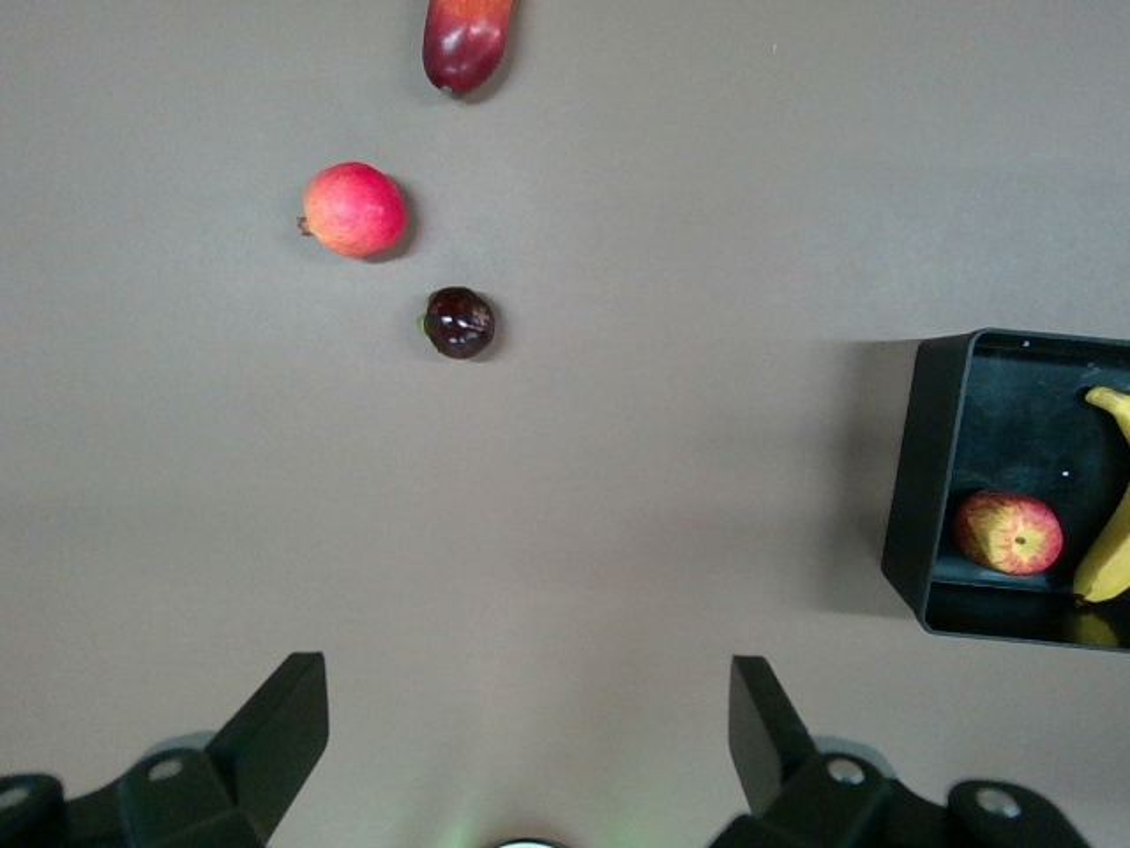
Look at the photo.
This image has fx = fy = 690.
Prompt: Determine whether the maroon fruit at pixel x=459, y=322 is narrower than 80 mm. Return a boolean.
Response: true

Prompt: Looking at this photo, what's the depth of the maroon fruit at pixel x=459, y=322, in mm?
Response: 567 mm

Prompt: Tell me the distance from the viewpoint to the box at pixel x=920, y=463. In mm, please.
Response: 566 mm

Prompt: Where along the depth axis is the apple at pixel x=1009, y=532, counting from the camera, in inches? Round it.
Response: 22 in

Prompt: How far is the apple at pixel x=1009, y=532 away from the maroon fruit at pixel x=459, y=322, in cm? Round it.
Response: 49 cm

